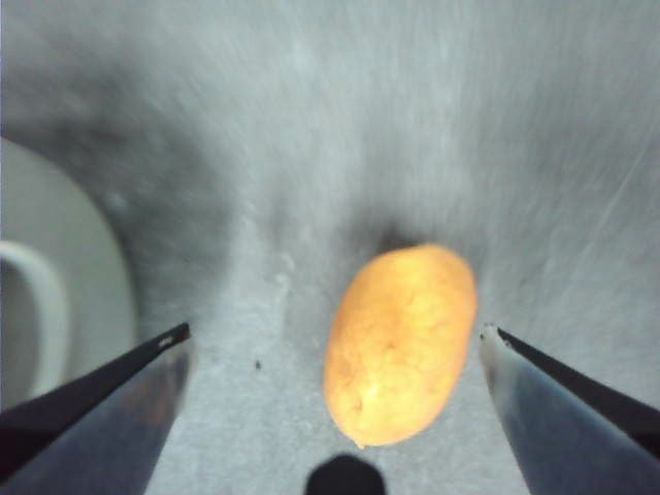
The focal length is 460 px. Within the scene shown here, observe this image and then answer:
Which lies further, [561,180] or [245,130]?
[245,130]

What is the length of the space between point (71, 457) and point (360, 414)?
0.127m

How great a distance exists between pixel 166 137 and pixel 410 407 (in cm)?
20.7

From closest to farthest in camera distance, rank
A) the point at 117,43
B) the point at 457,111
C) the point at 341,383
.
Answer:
the point at 341,383, the point at 457,111, the point at 117,43

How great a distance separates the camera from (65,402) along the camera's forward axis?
0.280 ft

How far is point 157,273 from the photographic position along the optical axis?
0.262 m

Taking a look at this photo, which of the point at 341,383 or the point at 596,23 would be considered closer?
the point at 341,383

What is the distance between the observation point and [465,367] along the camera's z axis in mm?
234

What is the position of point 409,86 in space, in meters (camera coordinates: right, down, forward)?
(0.041, -0.092, 0.268)

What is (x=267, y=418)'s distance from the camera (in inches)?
9.47

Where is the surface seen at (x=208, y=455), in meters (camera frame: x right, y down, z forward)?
(-0.066, 0.108, 0.240)

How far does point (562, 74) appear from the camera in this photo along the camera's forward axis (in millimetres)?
259

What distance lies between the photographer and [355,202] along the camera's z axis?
0.258 metres

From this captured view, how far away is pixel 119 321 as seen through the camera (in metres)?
0.213

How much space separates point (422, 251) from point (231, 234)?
115mm

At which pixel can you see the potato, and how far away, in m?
[401, 341], 0.183 m

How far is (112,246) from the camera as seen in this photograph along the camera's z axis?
23.0 centimetres

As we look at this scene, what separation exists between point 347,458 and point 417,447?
0.035 m
